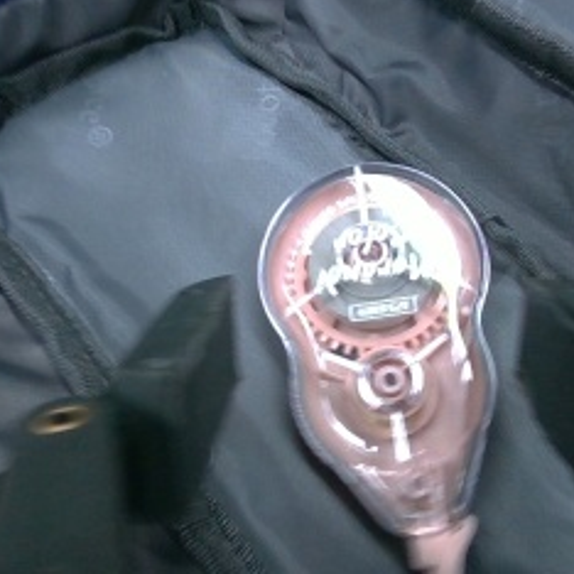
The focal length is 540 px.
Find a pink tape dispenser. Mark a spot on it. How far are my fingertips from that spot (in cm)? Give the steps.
Where the fingertips would meet: pixel (374, 310), depth ≈ 11.2 cm
Pink tape dispenser: pixel (374, 256), depth ≈ 12.5 cm
Ahead = object depth - fingertip depth = 12.5 - 11.2 = 1.3 cm
Right of the fingertips ≈ 0.1 cm
Down from the fingertips ≈ -1.2 cm
Distance = √(ahead² + right² + down²) = √(1.3² + 0.1² + (-1.2)²) = 1.8 cm
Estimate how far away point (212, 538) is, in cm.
10.4
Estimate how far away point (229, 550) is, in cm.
10.7
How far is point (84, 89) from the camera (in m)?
0.16
